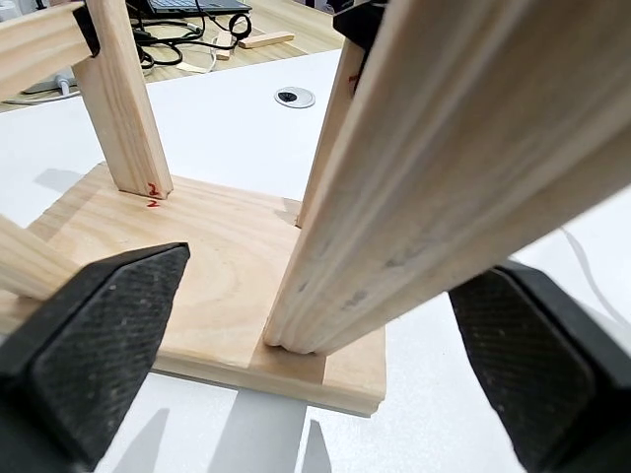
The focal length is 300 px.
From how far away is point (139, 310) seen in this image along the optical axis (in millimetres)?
73

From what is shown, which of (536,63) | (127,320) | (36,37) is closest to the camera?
(536,63)

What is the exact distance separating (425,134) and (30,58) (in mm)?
178

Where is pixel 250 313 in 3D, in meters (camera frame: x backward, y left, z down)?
(-0.152, 0.032, 0.036)

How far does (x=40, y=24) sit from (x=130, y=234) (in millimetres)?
108

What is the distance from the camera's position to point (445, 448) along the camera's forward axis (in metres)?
0.153

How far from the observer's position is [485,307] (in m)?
0.071

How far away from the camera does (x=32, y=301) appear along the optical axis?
148 millimetres

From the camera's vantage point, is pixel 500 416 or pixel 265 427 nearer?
pixel 500 416

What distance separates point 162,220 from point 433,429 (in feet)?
0.655

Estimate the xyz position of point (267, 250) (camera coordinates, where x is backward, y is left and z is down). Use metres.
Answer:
(-0.186, 0.029, 0.005)

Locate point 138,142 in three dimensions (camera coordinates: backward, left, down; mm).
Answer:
(-186, 108, -62)

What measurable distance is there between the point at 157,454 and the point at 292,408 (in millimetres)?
64

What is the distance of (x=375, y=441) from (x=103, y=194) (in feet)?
0.737

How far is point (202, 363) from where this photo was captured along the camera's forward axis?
135mm

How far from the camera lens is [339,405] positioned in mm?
149

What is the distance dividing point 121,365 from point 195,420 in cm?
10.3

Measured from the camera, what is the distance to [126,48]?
16.9cm

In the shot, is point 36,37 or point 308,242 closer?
point 308,242

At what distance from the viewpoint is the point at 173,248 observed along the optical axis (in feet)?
0.293

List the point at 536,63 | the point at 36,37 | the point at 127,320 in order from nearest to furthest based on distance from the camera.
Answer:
1. the point at 536,63
2. the point at 127,320
3. the point at 36,37

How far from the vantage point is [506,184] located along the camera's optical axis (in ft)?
0.165

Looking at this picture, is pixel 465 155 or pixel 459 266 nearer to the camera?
pixel 465 155
